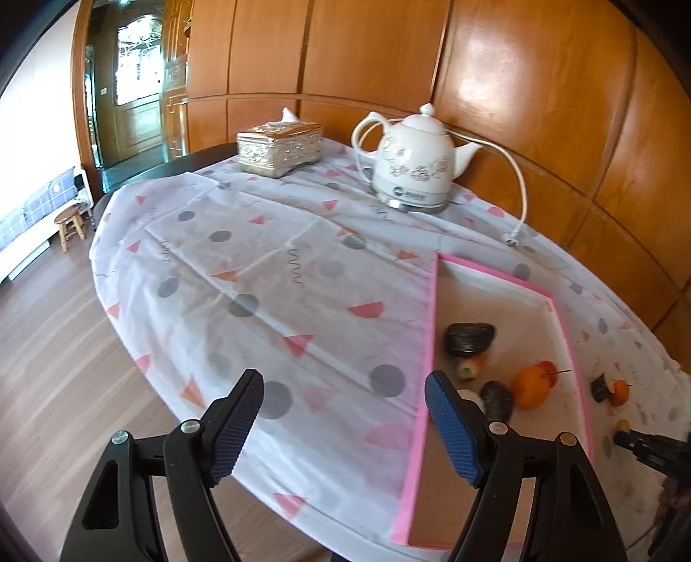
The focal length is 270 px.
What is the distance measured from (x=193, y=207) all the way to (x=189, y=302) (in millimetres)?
237

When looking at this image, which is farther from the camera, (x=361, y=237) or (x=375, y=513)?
(x=361, y=237)

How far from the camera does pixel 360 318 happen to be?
0.256 meters

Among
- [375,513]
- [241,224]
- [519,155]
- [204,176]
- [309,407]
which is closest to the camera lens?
[375,513]

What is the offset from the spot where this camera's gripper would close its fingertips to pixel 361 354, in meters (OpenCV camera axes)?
(0.016, 0.011, 0.096)

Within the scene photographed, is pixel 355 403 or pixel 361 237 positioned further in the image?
pixel 361 237

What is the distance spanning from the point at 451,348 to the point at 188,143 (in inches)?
57.03

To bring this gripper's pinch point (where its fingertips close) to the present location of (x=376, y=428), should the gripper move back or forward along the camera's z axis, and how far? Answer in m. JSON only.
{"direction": "forward", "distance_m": 0.051}

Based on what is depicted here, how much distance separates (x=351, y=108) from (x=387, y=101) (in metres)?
0.103

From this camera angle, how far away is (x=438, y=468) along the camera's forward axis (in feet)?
0.523

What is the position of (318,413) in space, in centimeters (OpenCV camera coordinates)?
(-1.9, 8.4, 18.5)

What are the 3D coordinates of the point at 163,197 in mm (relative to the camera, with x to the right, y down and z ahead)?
(-349, -201, 401)

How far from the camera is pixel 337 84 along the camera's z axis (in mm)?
508

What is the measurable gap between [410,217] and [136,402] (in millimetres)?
444

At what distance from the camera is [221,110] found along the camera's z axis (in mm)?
755

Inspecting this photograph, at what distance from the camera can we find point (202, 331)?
22.1cm

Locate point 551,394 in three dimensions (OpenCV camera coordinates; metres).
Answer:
(0.225, 0.101, 0.208)

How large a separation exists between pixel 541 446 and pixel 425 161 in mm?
426

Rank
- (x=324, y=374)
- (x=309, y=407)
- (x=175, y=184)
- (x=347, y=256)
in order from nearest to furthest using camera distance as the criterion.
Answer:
(x=309, y=407) < (x=324, y=374) < (x=347, y=256) < (x=175, y=184)

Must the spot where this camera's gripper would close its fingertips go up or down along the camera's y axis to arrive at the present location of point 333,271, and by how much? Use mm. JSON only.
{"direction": "up", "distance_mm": 68}

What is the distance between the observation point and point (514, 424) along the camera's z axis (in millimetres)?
186

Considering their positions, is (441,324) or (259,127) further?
(259,127)

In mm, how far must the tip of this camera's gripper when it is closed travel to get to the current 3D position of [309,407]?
77

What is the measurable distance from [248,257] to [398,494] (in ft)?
0.948

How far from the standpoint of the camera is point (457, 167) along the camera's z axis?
40.4 cm

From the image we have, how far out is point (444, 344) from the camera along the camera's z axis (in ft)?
0.758

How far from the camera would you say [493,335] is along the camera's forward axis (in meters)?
0.214
